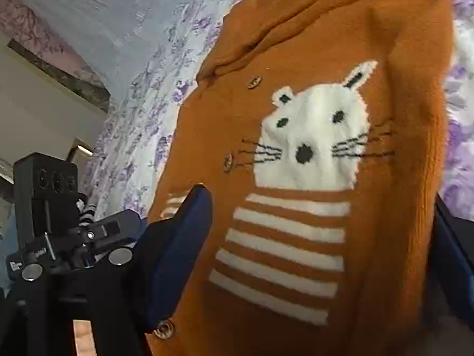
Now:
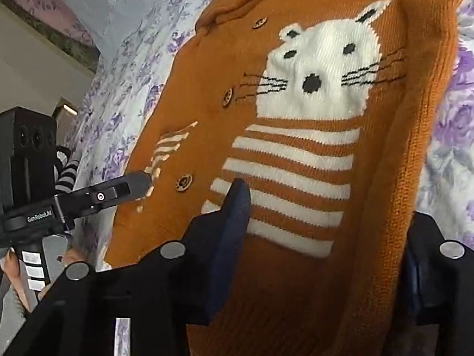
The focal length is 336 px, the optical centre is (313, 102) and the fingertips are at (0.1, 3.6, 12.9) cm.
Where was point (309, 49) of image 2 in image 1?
[300, 117]
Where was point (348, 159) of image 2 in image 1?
[340, 231]
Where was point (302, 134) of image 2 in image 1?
[297, 206]
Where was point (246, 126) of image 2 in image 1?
[246, 195]
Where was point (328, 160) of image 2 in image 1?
[322, 232]
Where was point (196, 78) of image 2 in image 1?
[199, 136]
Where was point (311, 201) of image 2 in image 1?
[307, 272]
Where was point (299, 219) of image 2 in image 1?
[296, 289]
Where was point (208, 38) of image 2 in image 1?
[209, 92]
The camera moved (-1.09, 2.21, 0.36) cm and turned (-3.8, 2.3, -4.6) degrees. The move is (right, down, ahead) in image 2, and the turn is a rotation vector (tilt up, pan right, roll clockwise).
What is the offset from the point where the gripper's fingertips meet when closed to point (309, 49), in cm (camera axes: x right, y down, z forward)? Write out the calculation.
Same point in image 1: (300, 117)
Lens distortion: small
Corrected for the turn = (300, 117) rotated by (3.8, -2.3, 4.6) degrees = (286, 93)
Shift in y = 93 − 49 = 44 px
Pixels from centre = 93 − 102 = -9 px
Depth = (focal length × move down − pixels from centre × move ahead) / shift = (336 × 2.21 − (-9) × 0.36) / 44 = (742.56 − (-3.24)) / 44 = 745.8 / 44 = 16.9 cm
Right of the camera = (x − centre x) × depth / focal length = (309 − 313) × 16.9 / 336 = -0.2 cm
Down from the camera = (y − centre y) × depth / focal length = (49 − 102) × 16.9 / 336 = -2.7 cm
From the fingertips = (right, down, depth) − fingertips = (-0.2, -2.7, 16.9) − (0.1, 3.6, 12.9) = (-0.3, -6.3, 4.0) cm
Is that point where the fingertips would close? no
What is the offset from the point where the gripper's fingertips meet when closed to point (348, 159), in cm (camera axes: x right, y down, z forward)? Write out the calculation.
Same point in image 1: (340, 231)
Lens distortion: too large to triangulate
Depth ≈ 12.7 cm
Right of the camera = (x − centre x) × depth / focal length = (348 − 313) × 12.7 / 336 = 1.3 cm
Down from the camera = (y − centre y) × depth / focal length = (159 − 102) × 12.7 / 336 = 2.2 cm
From the fingertips = (right, down, depth) − fingertips = (1.3, 2.2, 12.7) − (0.1, 3.6, 12.9) = (1.2, -1.4, -0.2) cm
Is that point where the fingertips would close? maybe
